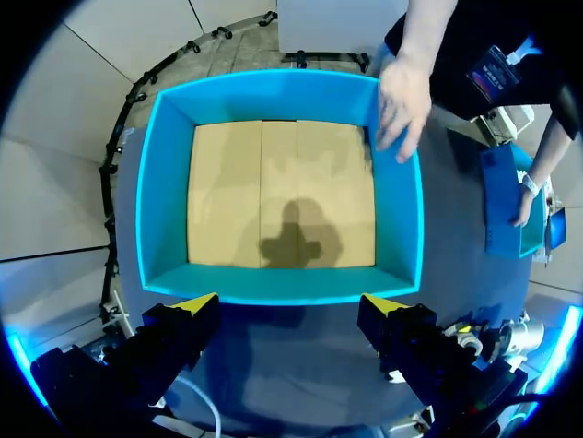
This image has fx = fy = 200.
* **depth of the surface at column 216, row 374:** 0.334 m
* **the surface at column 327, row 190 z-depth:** 0.341 m
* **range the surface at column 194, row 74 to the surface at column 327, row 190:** 1.604 m
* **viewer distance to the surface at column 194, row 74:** 1.109 m
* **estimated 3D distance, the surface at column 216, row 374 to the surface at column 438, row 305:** 0.571 m
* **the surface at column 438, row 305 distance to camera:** 0.344 m
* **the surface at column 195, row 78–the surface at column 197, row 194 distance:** 1.435 m
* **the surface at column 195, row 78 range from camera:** 1.107 m
